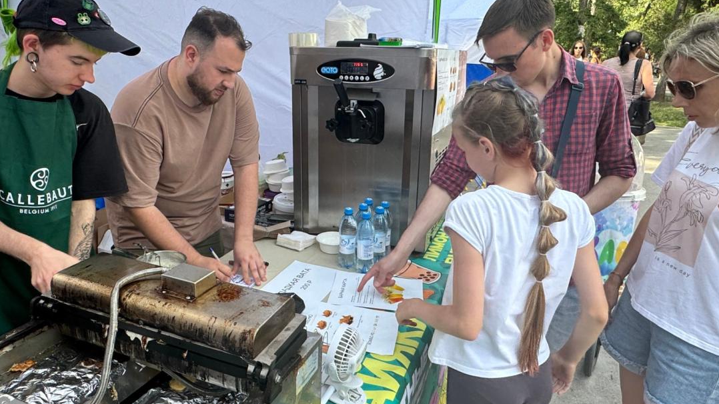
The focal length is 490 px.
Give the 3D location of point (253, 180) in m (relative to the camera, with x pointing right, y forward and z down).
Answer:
(-0.50, 2.27, -0.10)

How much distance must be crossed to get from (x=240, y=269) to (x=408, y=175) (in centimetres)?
83

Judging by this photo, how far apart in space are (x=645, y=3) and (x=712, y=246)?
21072 millimetres

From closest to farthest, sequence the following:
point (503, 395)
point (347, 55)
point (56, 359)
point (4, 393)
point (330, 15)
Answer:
point (4, 393) < point (56, 359) < point (503, 395) < point (347, 55) < point (330, 15)

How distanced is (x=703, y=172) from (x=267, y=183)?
2.11 meters

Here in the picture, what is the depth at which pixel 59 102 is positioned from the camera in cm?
146

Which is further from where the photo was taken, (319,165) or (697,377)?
(319,165)

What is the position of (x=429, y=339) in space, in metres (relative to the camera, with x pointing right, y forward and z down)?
(0.23, 1.69, 0.46)

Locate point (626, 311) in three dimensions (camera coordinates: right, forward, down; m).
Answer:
(0.91, 1.74, 0.37)

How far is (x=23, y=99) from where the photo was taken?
139cm

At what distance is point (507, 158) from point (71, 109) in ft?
4.36

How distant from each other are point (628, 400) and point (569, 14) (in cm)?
1544

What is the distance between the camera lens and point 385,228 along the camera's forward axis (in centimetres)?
218

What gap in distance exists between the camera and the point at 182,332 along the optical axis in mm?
974

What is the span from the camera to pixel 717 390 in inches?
57.9

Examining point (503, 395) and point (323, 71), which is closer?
point (503, 395)

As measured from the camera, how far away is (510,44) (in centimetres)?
173

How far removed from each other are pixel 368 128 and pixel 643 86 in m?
5.07

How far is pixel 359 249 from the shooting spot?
2022 millimetres

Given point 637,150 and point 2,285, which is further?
point 637,150

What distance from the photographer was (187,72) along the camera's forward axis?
1.87 metres

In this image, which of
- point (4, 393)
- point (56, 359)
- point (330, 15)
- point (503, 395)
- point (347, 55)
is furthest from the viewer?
point (330, 15)

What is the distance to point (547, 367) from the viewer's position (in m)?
1.50
